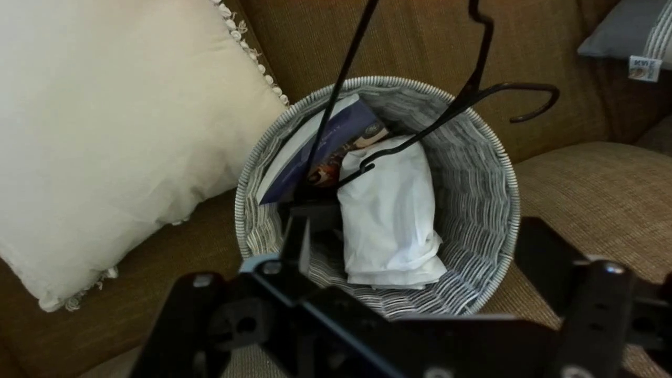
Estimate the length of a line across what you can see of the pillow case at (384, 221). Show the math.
True size ≈ 12.1 cm
Edges: (343, 228), (435, 213)
Size in pixels = sqrt((435 - 343)^2 + (228 - 213)^2) = 93 px
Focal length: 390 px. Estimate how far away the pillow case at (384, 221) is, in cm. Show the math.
Distance from the camera = focal length * true size / size in pixels = 390 * 12.1 / 93 = 50.7 cm
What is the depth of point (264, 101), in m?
0.519
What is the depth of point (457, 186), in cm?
48.3
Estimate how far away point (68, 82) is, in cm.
42.6
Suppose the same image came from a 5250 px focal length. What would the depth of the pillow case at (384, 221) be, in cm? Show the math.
Distance from the camera = focal length * true size / size in pixels = 5250 * 12.1 / 93 = 683.1 cm
